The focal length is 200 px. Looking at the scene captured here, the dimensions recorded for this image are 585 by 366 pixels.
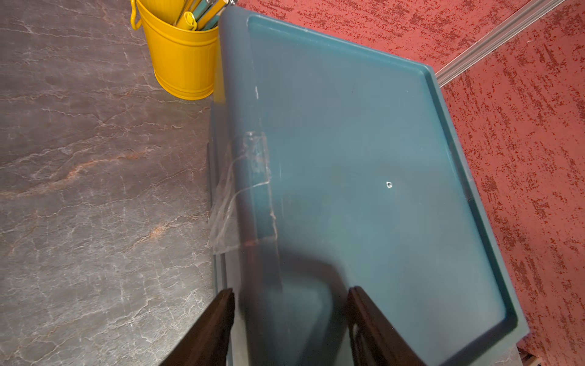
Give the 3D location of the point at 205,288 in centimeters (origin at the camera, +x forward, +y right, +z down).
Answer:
(26.4, -10.9, 12.9)

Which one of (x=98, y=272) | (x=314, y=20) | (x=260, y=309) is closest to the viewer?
(x=260, y=309)

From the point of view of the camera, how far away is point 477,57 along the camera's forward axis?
0.578m

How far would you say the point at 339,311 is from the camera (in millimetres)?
93

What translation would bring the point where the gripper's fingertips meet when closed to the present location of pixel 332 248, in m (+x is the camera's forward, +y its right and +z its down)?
(0.006, 0.021, -0.020)

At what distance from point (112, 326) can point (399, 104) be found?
348mm

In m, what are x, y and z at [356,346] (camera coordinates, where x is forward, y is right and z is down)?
(0.085, 0.028, 0.064)

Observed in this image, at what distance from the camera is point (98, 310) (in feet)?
0.724

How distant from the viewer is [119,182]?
259mm

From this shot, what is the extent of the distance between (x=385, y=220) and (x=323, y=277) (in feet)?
0.177

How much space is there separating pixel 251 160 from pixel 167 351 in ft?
0.872

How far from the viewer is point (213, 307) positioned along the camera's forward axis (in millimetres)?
80

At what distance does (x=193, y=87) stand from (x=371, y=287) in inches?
12.84

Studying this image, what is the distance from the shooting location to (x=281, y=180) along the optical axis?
0.331 ft

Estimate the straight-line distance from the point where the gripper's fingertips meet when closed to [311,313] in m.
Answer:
0.013

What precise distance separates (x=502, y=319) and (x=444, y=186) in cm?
9.0

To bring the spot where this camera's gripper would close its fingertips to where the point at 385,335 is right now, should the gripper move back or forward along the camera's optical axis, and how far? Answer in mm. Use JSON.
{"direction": "back", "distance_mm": 29}

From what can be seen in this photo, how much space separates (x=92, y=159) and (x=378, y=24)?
1.934ft

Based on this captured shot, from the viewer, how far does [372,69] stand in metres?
0.156

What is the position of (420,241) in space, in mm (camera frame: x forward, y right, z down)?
(130, 83, 35)

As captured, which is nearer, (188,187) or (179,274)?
(179,274)

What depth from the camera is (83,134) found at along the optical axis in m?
0.258

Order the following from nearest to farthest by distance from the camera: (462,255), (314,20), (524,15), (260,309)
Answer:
(260,309)
(462,255)
(314,20)
(524,15)

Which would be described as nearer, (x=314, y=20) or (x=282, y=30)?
(x=282, y=30)

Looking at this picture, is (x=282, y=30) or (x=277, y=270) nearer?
(x=277, y=270)

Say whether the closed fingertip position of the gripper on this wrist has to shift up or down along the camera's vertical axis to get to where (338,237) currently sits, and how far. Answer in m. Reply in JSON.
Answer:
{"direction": "up", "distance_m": 0.024}

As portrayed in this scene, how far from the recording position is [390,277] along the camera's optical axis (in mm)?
111
